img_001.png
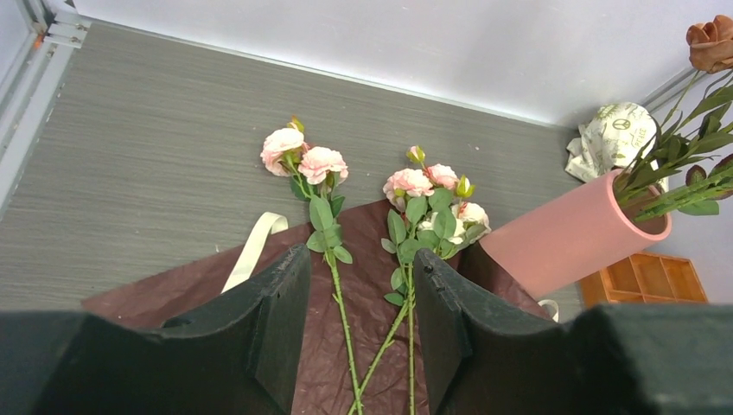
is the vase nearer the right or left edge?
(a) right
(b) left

a

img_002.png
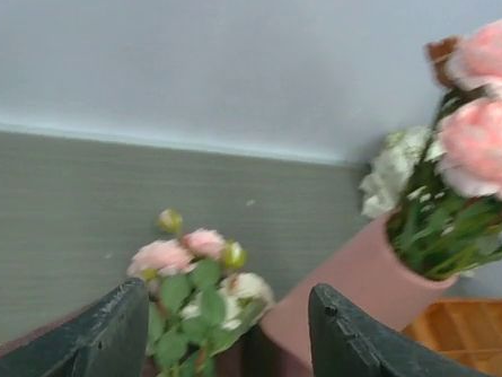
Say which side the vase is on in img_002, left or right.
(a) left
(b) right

b

